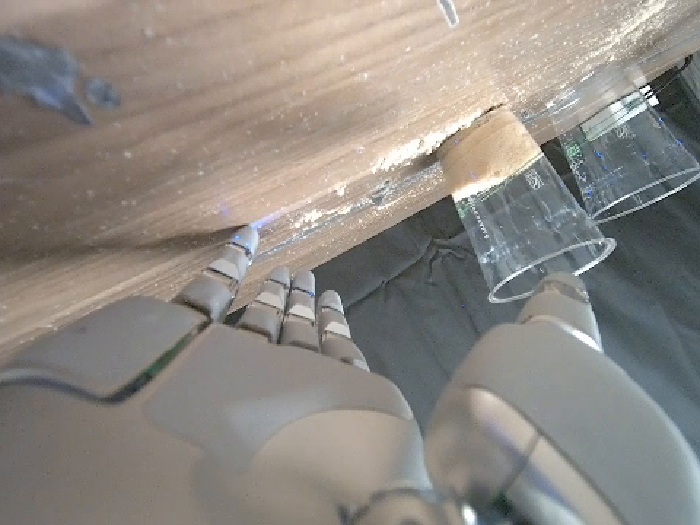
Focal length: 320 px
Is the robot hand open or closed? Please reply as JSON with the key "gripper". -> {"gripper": "open"}
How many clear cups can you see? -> Two
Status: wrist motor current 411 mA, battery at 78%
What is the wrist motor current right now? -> 411 mA
how far the plastic cup at <515, 197> from the spot at <436, 363> -> 15.3 in
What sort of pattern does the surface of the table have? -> Wood grain
Depth reading at the plastic cup at <515, 197>? -> 9.6 in
